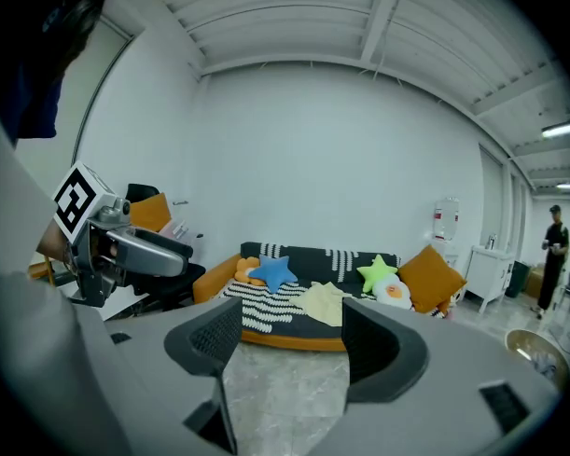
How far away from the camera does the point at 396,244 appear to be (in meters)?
1.198

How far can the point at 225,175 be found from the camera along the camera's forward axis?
1305 millimetres

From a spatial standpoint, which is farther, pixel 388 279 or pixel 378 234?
pixel 378 234

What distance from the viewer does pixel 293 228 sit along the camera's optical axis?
1.295 metres

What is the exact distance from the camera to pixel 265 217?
1312 mm

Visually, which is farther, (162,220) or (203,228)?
(203,228)

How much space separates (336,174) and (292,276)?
98.2 cm

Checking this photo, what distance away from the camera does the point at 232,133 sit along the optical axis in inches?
48.89

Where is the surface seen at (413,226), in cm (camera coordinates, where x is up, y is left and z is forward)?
(2.5, -134.6, 115.8)

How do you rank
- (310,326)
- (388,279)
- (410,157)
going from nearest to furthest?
(310,326)
(388,279)
(410,157)

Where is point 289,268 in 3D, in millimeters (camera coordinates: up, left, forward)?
(-356, -41, 1211)

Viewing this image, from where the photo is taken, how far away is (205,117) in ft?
4.056

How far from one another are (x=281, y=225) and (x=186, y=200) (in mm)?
915

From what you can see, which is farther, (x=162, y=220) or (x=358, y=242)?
(x=358, y=242)

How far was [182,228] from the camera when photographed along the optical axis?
0.904 m

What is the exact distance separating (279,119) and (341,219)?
3.783ft

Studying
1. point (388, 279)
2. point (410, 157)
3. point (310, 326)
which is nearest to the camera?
point (310, 326)

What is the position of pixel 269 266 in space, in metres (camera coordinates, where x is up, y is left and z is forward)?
(-0.297, 0.123, 1.058)

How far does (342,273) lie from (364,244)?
35.8 centimetres

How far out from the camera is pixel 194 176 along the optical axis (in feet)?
4.377

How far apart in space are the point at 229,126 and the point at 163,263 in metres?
1.632

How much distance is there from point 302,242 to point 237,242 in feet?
2.132

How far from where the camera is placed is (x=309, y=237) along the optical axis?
128.8 centimetres
